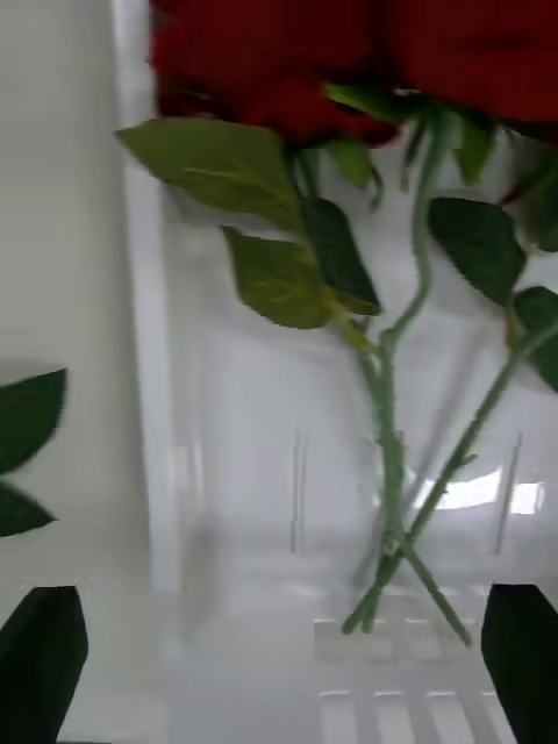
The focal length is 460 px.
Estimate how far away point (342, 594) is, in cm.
25.0
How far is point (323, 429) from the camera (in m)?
0.228
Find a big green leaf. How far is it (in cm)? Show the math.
Position in the image: (485, 247)
Endpoints: (451, 198), (513, 284)
Size in the image = √((513 - 451)² + (284 - 198)²) = 106 px
Actual size ≈ 4.7 cm
Distance from the camera = focal length · actual size / size in the image = 460 · 4.7 / 106 = 20.4 cm
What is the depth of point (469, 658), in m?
0.233
